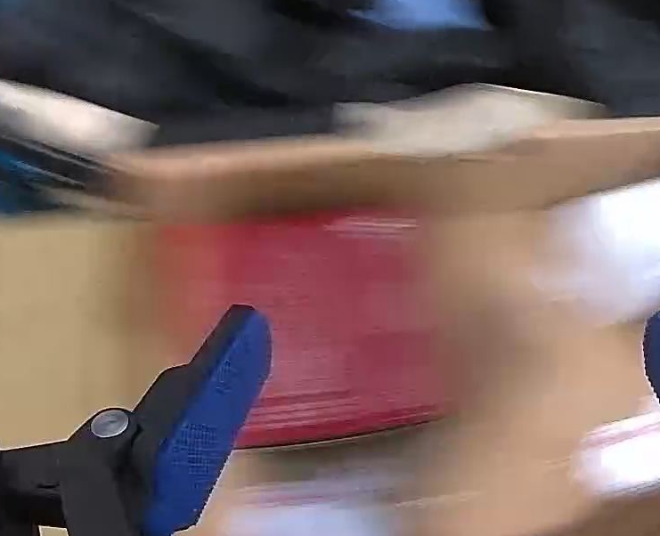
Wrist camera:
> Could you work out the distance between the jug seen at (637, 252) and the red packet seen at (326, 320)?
0.152 m
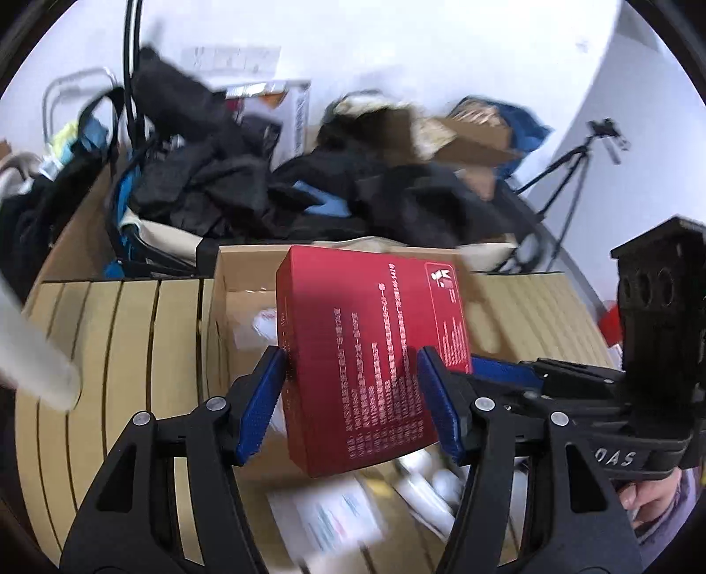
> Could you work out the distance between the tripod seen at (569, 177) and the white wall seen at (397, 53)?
0.839 m
